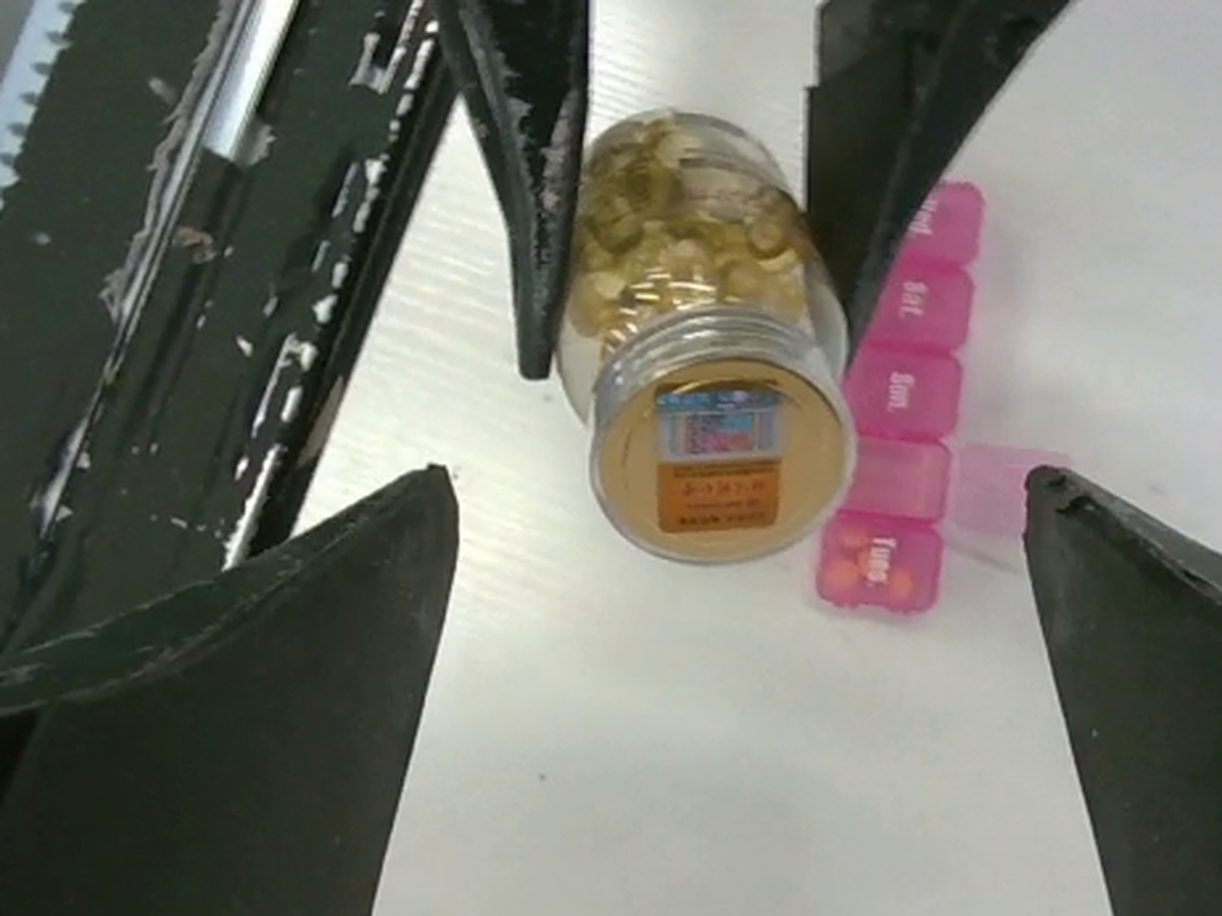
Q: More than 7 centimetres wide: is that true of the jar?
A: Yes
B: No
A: B: No
